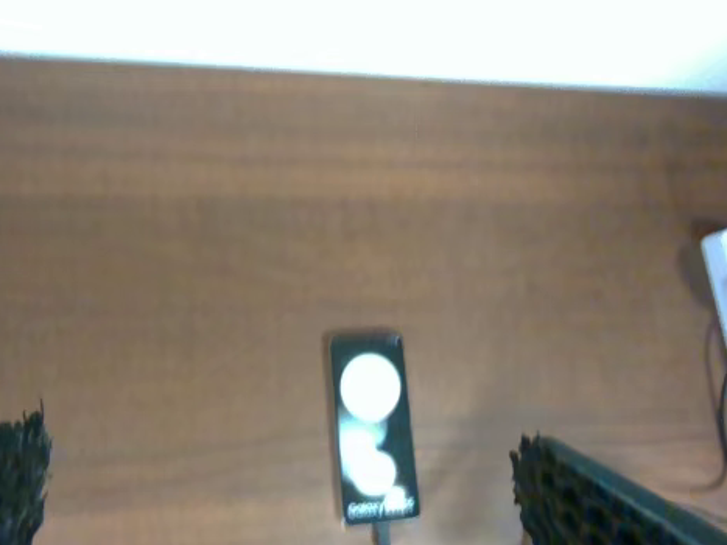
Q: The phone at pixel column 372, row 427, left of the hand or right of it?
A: right
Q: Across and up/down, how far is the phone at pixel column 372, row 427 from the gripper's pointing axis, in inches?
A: right: 2.9 in / down: 9.7 in
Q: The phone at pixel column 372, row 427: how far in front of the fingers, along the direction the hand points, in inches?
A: 11.0 in
